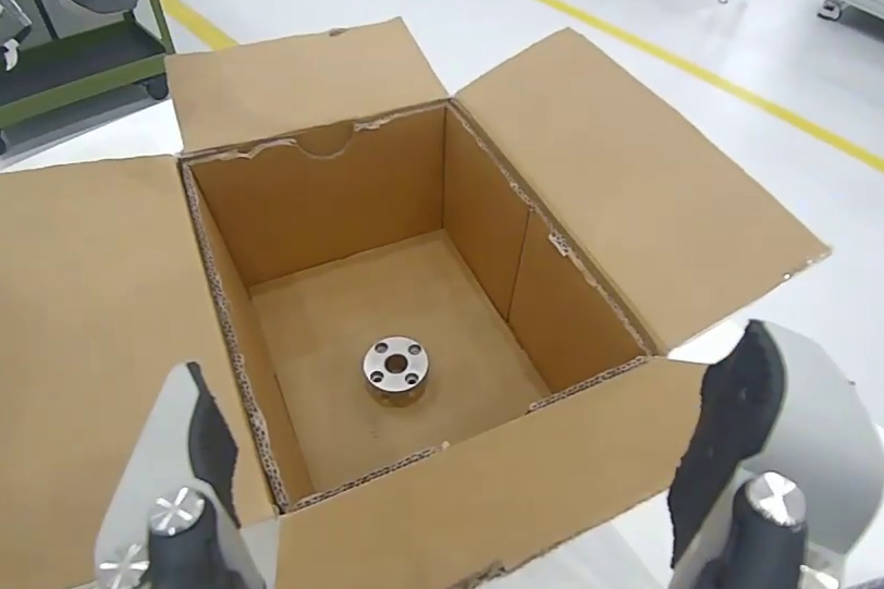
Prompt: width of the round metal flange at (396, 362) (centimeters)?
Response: Approx. 5.5 cm

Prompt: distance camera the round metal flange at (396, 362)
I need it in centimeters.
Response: Approx. 45.8 cm

